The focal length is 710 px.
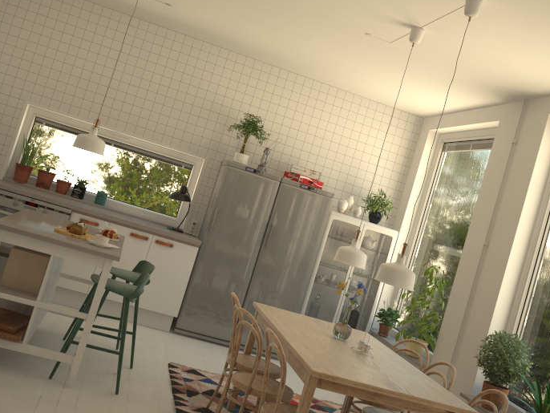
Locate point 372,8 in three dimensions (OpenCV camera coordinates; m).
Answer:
(0.65, -1.32, 4.65)

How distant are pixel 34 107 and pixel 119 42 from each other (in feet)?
3.55

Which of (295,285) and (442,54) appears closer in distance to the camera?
(442,54)

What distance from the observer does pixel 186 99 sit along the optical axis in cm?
740

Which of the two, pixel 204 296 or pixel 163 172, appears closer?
pixel 204 296

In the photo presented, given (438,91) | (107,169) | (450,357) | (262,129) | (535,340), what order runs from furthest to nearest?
(107,169) → (262,129) → (438,91) → (450,357) → (535,340)

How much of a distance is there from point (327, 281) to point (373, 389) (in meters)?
3.86

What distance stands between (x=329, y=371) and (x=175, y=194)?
4.02m

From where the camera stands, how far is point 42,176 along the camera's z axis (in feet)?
23.5

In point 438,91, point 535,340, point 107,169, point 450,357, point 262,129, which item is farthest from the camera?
point 107,169

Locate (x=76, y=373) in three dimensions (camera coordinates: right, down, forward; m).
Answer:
(-1.23, 1.03, 4.55)

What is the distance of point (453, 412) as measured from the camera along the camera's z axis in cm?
368

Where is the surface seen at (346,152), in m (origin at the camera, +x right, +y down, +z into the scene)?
(0.79, -0.59, 7.75)

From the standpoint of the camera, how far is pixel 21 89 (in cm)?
710

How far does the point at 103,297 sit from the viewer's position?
5.27 metres

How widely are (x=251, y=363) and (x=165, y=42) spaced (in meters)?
3.88

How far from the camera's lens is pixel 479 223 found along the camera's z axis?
5967 millimetres

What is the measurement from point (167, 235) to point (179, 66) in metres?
1.80

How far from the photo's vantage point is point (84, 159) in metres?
7.42

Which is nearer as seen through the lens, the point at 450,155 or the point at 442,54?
the point at 442,54

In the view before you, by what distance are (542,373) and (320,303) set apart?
9.15ft

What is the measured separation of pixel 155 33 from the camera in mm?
7309

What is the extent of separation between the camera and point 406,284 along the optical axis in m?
3.83
